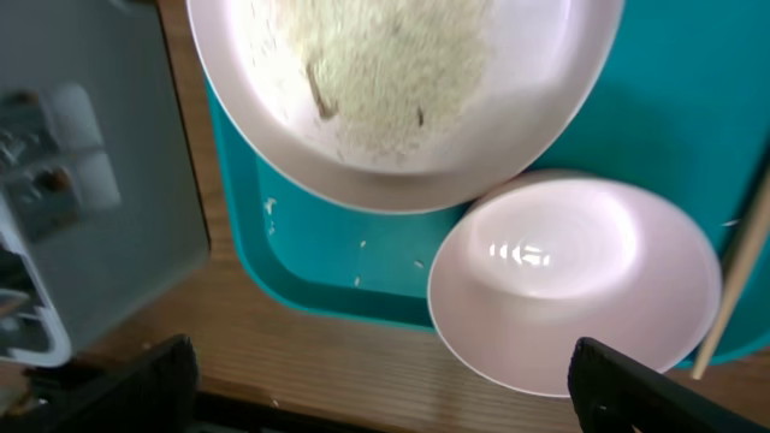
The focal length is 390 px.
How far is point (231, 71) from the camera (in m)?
0.198
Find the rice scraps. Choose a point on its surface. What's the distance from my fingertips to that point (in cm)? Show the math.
Where the fingertips would meet: pixel (380, 358), depth ≈ 9.5 cm
Rice scraps: pixel (386, 60), depth ≈ 18.8 cm
Forward = object depth - fingertip depth = 18.8 - 9.5 = 9.3 cm
Right of the fingertips ≈ 0.3 cm
Down from the fingertips ≈ -11.0 cm
Total distance = √(forward² + right² + down²) = √(9.3² + 0.3² + (-11.0)²) = 14.4 cm
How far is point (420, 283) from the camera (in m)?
0.246
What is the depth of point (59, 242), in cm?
17.8
